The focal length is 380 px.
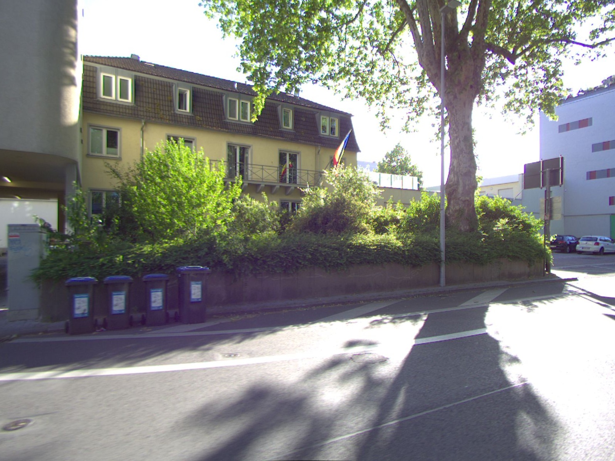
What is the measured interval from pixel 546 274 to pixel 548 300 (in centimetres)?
641

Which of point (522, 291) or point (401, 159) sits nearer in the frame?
point (522, 291)

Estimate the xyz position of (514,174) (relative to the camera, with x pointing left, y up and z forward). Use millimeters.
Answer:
(-22172, 5809, 40403)

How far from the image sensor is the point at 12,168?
13.0m

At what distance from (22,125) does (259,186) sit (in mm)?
14221

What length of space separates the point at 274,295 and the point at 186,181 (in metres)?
3.36

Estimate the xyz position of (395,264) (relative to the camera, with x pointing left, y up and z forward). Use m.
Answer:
(-2.68, -0.99, 11.48)

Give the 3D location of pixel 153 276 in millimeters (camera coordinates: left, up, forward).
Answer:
(2877, -822, 7119)

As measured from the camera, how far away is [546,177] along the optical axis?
17030 mm

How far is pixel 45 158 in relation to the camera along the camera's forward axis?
37.2ft

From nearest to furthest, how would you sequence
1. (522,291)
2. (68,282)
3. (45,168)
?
(68,282)
(522,291)
(45,168)

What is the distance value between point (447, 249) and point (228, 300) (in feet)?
24.7

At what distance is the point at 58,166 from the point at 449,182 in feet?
46.6

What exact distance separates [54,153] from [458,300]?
38.1 feet

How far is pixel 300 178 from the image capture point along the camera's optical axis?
26.2 meters

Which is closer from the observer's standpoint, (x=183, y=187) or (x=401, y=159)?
(x=183, y=187)

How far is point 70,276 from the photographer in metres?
7.29

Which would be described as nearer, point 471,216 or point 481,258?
point 481,258

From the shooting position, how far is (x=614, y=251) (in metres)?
29.9

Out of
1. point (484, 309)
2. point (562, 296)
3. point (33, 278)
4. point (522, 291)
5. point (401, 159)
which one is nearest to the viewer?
point (33, 278)

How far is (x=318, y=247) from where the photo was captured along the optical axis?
10.2 meters

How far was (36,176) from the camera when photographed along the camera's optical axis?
574 inches

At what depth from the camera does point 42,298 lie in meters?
7.10
